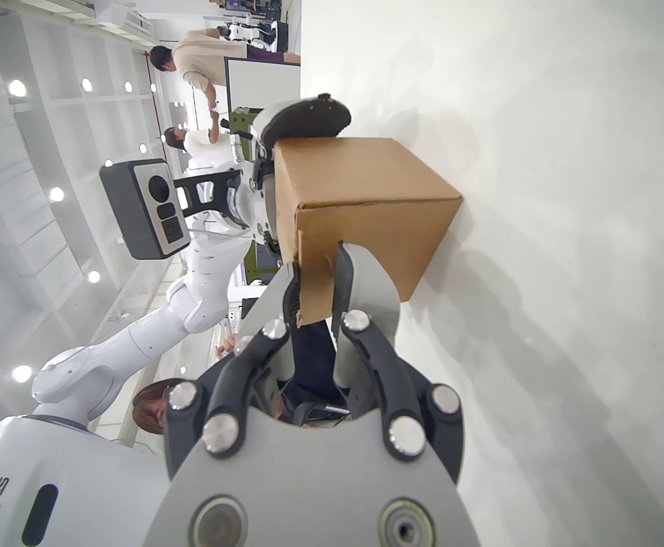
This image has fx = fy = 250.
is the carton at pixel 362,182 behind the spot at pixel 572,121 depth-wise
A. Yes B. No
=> A.
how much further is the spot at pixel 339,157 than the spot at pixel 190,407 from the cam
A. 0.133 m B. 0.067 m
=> B.
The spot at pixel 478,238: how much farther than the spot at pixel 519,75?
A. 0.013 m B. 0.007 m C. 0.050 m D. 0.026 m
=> D.
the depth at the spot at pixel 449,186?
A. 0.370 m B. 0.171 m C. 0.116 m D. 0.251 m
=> C.
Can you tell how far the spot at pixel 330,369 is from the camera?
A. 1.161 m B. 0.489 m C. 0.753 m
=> C.
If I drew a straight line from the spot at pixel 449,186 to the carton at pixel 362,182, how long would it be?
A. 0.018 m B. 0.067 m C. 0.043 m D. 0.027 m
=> C.
